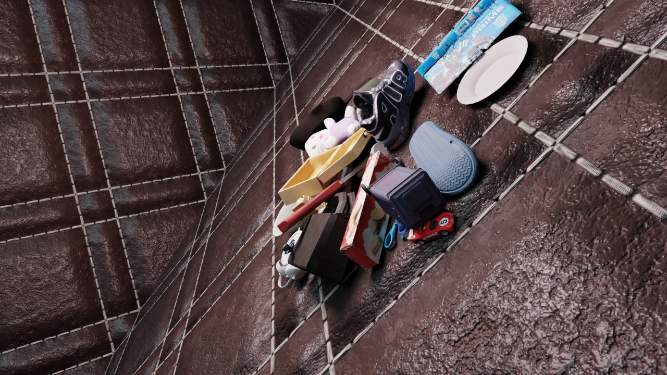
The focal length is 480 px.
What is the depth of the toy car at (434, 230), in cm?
83.3
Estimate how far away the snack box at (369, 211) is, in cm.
99.6
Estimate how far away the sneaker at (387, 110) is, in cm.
119.0
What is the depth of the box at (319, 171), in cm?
129.3
